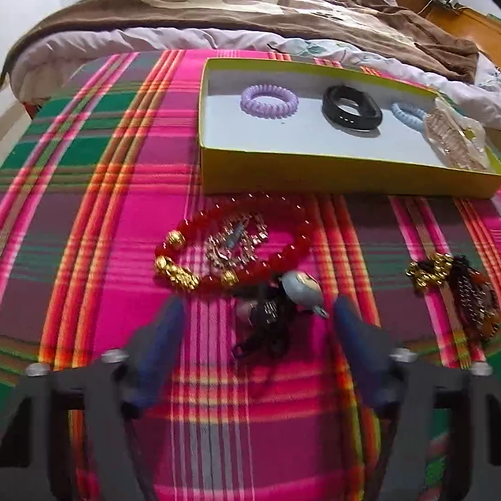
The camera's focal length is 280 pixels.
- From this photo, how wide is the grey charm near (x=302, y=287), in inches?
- 0.5 inches.
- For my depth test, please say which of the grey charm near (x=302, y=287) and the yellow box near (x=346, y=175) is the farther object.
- The yellow box.
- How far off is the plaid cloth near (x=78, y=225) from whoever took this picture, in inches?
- 5.7 inches.
